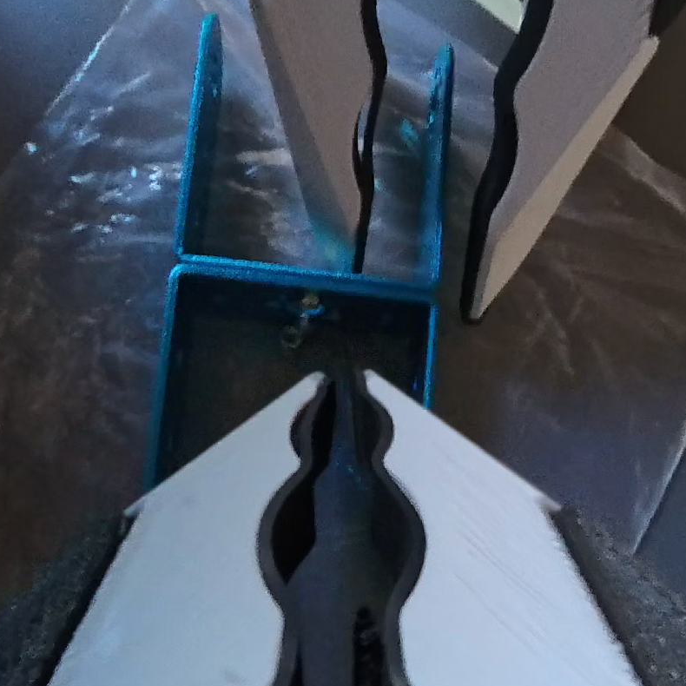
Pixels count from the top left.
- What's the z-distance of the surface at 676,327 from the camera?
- 7.1 in
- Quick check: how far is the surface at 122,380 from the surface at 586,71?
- 4.6 in
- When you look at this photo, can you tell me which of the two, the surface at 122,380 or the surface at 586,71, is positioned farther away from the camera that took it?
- the surface at 122,380
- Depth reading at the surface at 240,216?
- 7.1 in
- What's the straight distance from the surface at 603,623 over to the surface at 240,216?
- 5.3 in
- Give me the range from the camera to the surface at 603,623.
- 2.9 in
